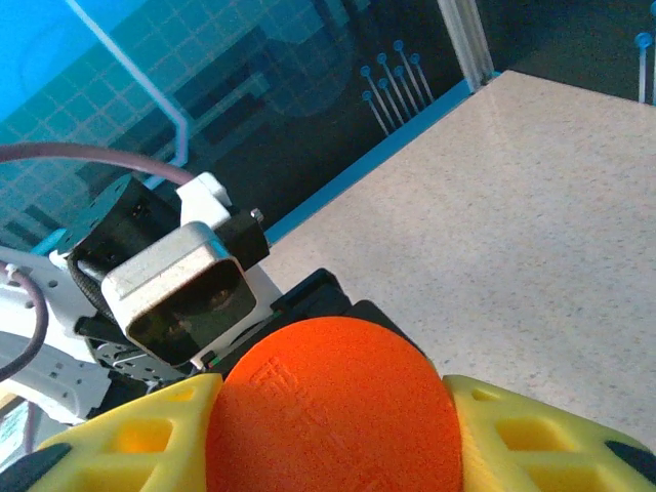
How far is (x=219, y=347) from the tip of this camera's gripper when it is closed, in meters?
0.105

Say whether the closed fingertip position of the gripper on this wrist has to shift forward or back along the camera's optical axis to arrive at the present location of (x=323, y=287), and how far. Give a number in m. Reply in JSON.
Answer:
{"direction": "forward", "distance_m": 0.101}

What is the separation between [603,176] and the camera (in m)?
0.478

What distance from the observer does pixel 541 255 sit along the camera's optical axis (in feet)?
1.494

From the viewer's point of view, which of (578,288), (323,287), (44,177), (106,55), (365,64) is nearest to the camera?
(323,287)

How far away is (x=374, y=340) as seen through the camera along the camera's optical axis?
8.3cm

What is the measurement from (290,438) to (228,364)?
0.344 ft

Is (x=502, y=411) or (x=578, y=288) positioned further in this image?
(x=578, y=288)

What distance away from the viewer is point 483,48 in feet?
2.398

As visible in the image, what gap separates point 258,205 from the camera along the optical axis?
78.2 centimetres

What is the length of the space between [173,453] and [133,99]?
67.0 centimetres

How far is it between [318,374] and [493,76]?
0.829 m

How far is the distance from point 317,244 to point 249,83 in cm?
28.9

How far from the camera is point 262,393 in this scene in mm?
78

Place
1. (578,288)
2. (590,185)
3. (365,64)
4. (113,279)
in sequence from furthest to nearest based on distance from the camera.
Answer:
(365,64), (590,185), (578,288), (113,279)

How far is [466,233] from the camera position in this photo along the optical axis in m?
0.533

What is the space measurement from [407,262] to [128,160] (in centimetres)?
42.7

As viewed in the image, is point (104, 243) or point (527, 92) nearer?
point (104, 243)

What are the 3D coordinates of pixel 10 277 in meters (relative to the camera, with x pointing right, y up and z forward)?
(-0.216, -0.018, 0.269)

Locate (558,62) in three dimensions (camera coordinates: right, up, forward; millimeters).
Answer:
(345, 284, 599)

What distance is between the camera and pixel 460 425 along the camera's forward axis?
0.075 meters

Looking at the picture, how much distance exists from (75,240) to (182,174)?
7.4cm

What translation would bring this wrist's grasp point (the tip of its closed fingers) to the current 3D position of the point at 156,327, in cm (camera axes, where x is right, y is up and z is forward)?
(-5.8, 0.9, 3.8)

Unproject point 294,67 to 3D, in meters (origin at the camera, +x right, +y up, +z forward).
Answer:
(-0.058, 0.307, 0.671)

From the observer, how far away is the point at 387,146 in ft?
2.545

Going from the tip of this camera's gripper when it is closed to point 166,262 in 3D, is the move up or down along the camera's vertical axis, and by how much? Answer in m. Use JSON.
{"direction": "up", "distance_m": 0.030}
